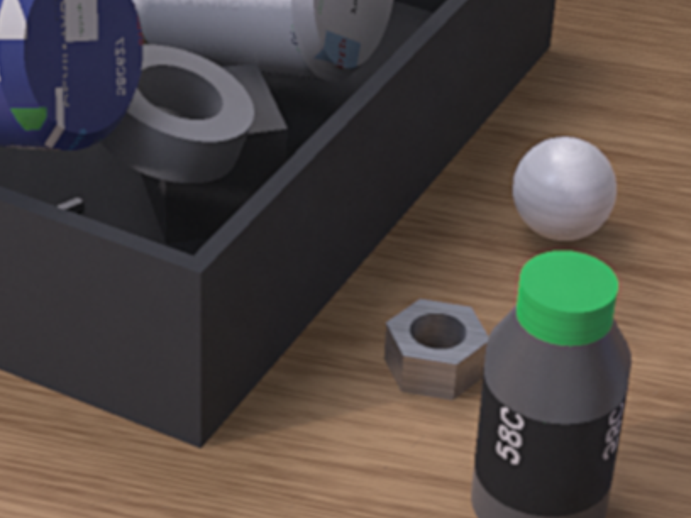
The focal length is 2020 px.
Operator: Is the bottle at (552, 407) set back farther from the camera than the ball at (564, 188)? Answer in JSON.
Robot: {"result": false}
Operator: Which one is more distant from the lens: pixel (602, 24) or the nut at (436, 349)? Answer in JSON.
Robot: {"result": "pixel (602, 24)"}
Operator: How far into the scene is pixel (527, 437), counting from the camera in mm? Answer in JSON.
Robot: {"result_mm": 621}
